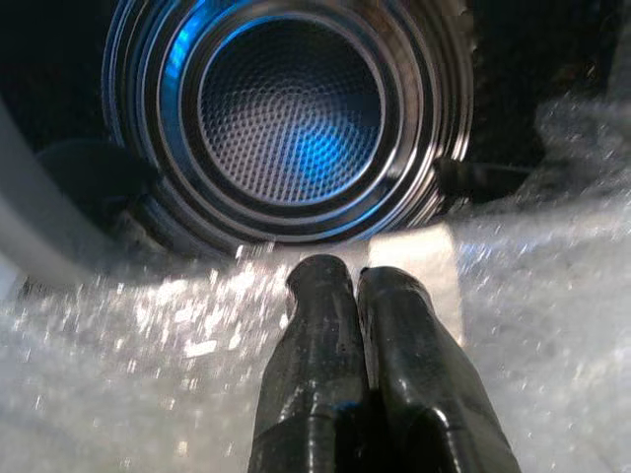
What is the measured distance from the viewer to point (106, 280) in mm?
161

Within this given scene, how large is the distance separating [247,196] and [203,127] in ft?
0.465

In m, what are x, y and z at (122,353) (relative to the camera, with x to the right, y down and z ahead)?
(-0.074, 0.043, 0.149)

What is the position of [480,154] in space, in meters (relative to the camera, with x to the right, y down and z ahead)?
(0.274, -0.145, 0.674)

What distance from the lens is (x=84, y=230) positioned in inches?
8.23

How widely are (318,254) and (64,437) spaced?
12.7cm

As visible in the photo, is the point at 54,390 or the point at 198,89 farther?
the point at 198,89

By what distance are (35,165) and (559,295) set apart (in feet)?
0.855

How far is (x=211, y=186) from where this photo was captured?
0.679 meters

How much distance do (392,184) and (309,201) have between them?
0.502 ft

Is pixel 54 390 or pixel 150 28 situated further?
pixel 150 28

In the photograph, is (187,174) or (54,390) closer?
(54,390)

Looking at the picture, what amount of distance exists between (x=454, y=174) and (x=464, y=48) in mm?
242

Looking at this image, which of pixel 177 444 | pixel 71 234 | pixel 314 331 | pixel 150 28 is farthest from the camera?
pixel 150 28

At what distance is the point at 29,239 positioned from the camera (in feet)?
0.526

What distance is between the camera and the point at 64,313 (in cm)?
15.1

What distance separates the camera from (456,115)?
2.256 ft

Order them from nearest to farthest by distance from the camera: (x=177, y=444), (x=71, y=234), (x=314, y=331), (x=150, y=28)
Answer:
(x=314, y=331)
(x=177, y=444)
(x=71, y=234)
(x=150, y=28)

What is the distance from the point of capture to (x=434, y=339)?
0.063 meters

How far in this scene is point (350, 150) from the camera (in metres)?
0.718

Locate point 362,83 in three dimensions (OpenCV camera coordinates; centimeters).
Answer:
(7.5, -27.6, 70.0)

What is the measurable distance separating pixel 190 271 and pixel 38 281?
0.198ft

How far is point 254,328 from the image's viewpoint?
0.148m
